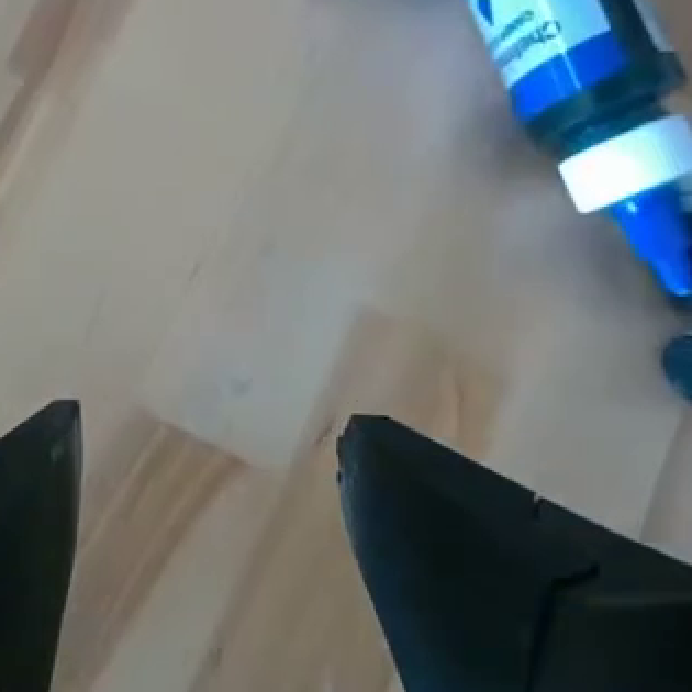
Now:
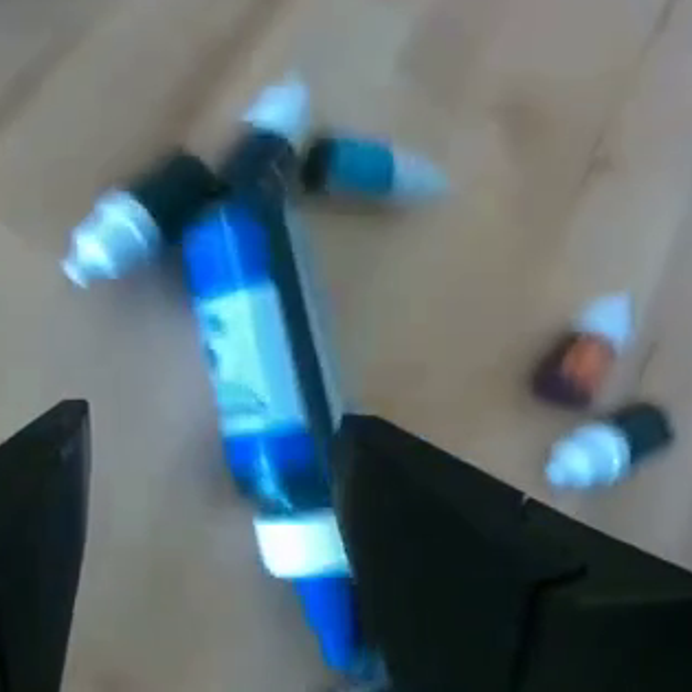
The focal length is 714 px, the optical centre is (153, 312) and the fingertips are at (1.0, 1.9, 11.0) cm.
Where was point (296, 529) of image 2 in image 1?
[609, 148]
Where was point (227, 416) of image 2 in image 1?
[510, 61]
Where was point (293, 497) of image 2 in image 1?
[601, 116]
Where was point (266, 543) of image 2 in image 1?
[572, 180]
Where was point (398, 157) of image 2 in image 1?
out of view
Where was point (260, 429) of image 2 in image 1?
[554, 54]
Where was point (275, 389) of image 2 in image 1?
[564, 4]
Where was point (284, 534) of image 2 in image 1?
[593, 160]
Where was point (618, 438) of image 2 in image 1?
out of view
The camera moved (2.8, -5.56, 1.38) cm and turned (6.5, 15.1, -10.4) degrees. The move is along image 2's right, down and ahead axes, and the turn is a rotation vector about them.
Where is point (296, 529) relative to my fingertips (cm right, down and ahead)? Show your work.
In image 1: (609, 148)
Lens distortion: small
With the camera's turn undone = (609, 148) rotated by (-6.5, -15.1, 10.4) degrees = (386, 303)
Parallax in y = 303 - 529 = -226 px
Pixels from centre = 303 - 312 = -9 px
Depth = (focal length × move down - pixels from centre × move ahead) / parallax = (714 × (-5.56) - (-9) × 1.38) / (-226) = (-3969.84 - (-12.42)) / (-226) = -3957.42 / (-226) = 17.5 cm
Right of the camera = (x - centre x) × depth / focal length = (296 - 153) × 17.5 / 714 = 3.5 cm
Down from the camera = (y - centre y) × depth / focal length = (529 - 312) × 17.5 / 714 = 5.3 cm
Offset = (right, down, depth) - fingertips = (3.5, 5.3, 17.5) - (1.0, 1.9, 11.0) = (2.5, 3.4, 6.5) cm
Between the fingers? no
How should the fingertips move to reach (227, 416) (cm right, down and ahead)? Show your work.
In image 1: (510, 61)
Lens distortion: small
With the camera's turn undone = (510, 61) rotated by (-6.5, -15.1, 10.4) degrees = (319, 211)
Parallax in y = 211 - 416 = -205 px
Pixels from centre = 211 - 312 = -101 px
Depth = (focal length × move down - pixels from centre × move ahead) / parallax = (714 × (-5.56) - (-101) × 1.38) / (-205) = (-3969.84 - (-139.38)) / (-205) = -3830.46 / (-205) = 18.7 cm
Right of the camera = (x - centre x) × depth / focal length = (227 - 153) × 18.7 / 714 = 1.9 cm
Down from the camera = (y - centre y) × depth / focal length = (416 - 312) × 18.7 / 714 = 2.7 cm
Offset = (right, down, depth) - fingertips = (1.9, 2.7, 18.7) - (1.0, 1.9, 11.0) = (0.9, 0.8, 7.7) cm
Between the fingers? no
